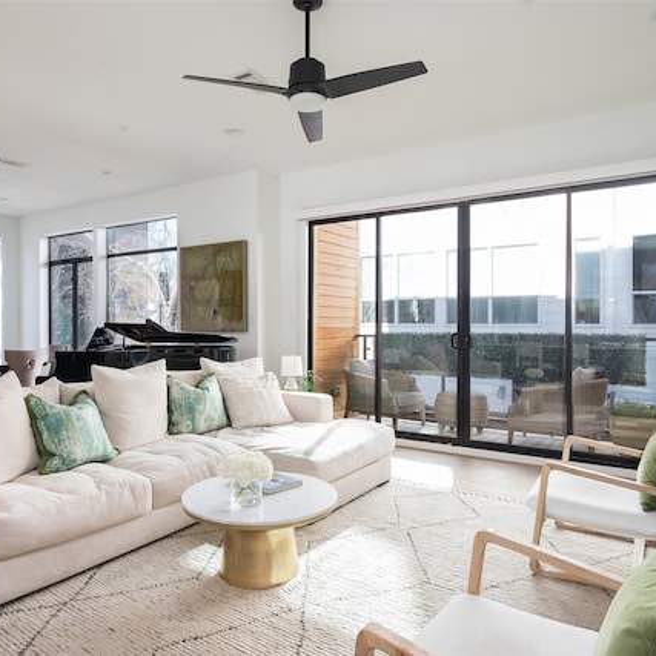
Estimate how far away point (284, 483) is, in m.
2.783
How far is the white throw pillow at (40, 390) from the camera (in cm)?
330.0
